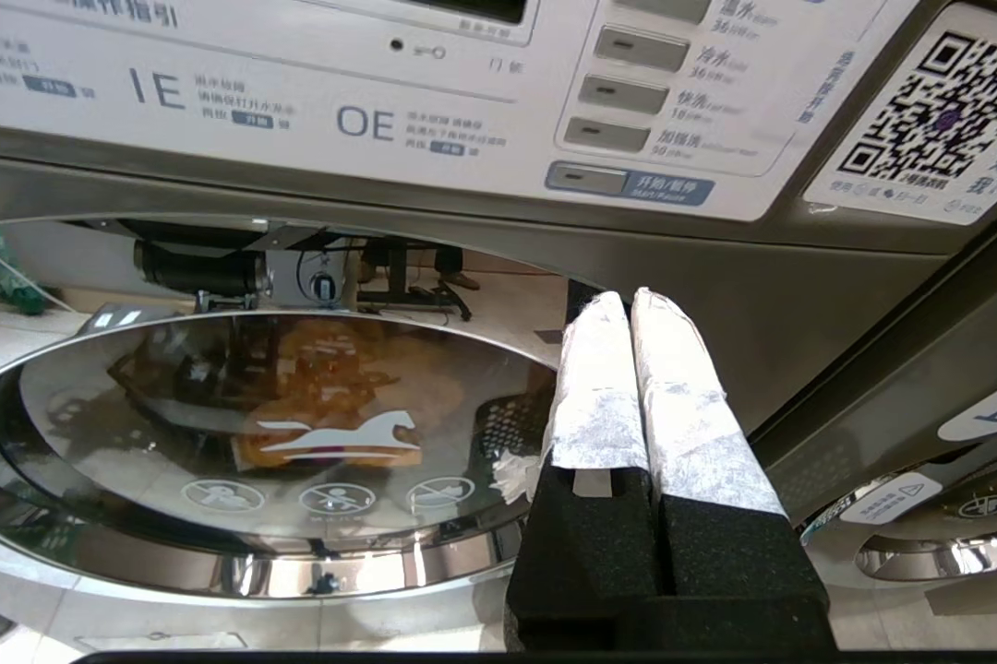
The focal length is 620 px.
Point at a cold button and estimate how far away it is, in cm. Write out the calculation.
Position in the image: (648, 49)
Opposite edges: (598, 39), (684, 56)
Span in the image = √((684 − 598)² + (56 − 39)²) = 88 px
Real span ≈ 2.7 cm
Depth = focal length × real span ÷ span in the image = 620 × 2.7 ÷ 88 = 19.0 cm
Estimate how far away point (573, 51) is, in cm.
17.7
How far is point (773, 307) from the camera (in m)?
0.33
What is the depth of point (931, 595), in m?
1.18
